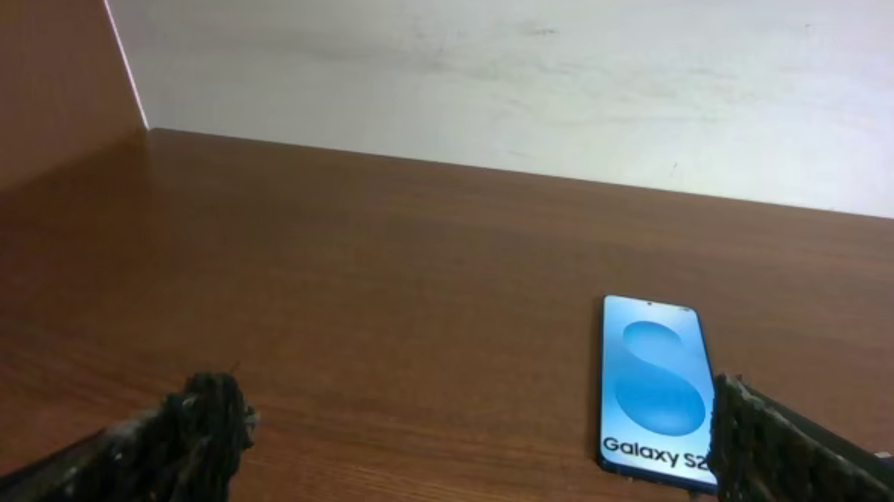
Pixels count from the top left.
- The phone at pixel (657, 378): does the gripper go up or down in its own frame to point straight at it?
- Shift down.
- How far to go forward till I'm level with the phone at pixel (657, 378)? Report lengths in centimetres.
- 18.2 centimetres more.
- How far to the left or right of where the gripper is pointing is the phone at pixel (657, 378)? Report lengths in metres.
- Best guess: 0.114 metres to the right.
